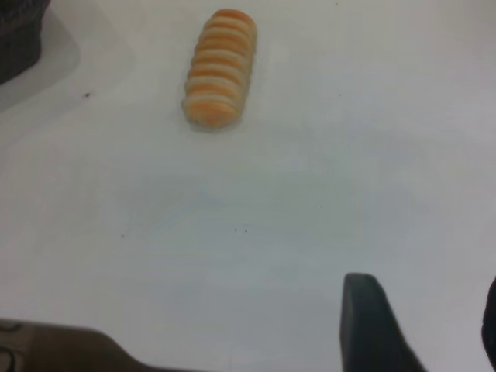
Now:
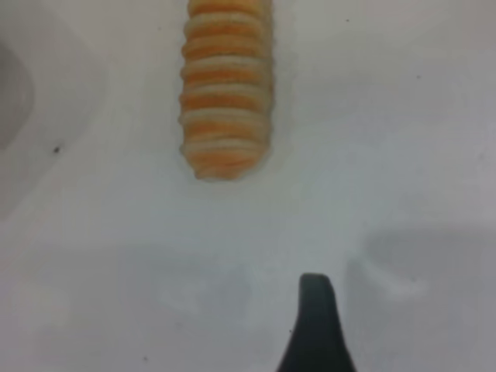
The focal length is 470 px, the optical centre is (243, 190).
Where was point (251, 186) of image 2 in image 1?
[224, 139]
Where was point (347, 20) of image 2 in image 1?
[301, 59]
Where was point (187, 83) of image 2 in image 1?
[196, 63]
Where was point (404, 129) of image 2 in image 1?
[328, 122]
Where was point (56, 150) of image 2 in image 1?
[86, 95]
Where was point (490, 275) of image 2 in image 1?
[370, 211]
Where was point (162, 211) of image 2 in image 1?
[157, 144]
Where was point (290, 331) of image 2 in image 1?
[235, 229]
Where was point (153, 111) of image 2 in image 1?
[164, 84]
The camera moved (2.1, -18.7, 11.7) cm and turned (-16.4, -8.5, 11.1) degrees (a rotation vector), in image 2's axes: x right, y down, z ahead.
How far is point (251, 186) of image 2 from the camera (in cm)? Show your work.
In image 1: (224, 139)
Lens distortion: small
Without the rotation = (224, 139) rotated by (16.4, 8.5, -11.1) degrees = (271, -7)
Shift in y = -7 - 186 = -193 px
Pixels from centre = -7 - 190 = -197 px
Depth = (focal length * move down - pixels from centre * move ahead) / shift = (470 * (-18.7) - (-197) * 11.7) / (-193) = (-8789 - (-2304.9)) / (-193) = -6484.1 / (-193) = 33.6 cm
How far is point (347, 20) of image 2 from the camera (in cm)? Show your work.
In image 1: (301, 59)
Lens distortion: small
Without the rotation = (301, 59) rotated by (16.4, 8.5, -11.1) degrees = (341, -128)
Shift in y = -128 - 20 = -148 px
Pixels from centre = -128 - 190 = -318 px
Depth = (focal length * move down - pixels from centre * move ahead) / shift = (470 * (-18.7) - (-318) * 11.7) / (-148) = (-8789 - (-3720.6)) / (-148) = -5068.4 / (-148) = 34.2 cm
